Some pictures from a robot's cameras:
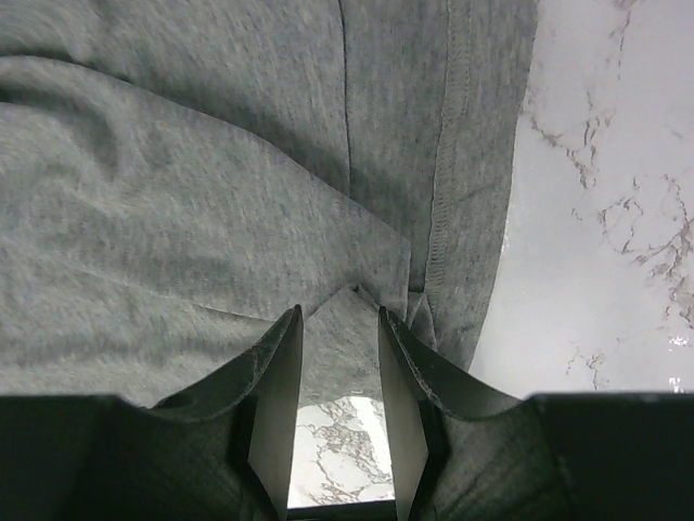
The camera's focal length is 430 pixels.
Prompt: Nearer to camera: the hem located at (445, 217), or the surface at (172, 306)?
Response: the hem located at (445, 217)

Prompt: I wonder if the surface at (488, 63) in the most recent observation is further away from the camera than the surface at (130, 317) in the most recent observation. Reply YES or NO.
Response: NO

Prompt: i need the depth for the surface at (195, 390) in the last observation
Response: approximately 3.2 inches

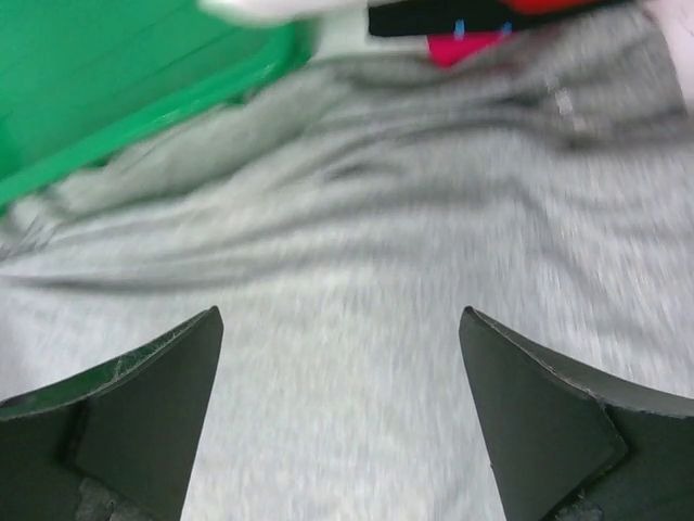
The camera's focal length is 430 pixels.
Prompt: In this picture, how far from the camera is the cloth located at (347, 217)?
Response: approximately 10.7 inches

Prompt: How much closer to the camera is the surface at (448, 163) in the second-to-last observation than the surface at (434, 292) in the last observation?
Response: 4.7 inches

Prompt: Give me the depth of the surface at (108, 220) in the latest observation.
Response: approximately 13.2 inches

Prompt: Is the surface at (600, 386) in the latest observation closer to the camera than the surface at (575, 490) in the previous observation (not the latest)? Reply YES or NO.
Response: NO

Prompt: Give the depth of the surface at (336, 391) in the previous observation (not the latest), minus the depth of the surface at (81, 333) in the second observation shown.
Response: -7.9 inches

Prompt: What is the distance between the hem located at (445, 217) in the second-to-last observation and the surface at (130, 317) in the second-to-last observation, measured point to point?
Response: approximately 5.9 inches

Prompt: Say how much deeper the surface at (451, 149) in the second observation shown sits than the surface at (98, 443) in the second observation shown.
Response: approximately 6.4 inches

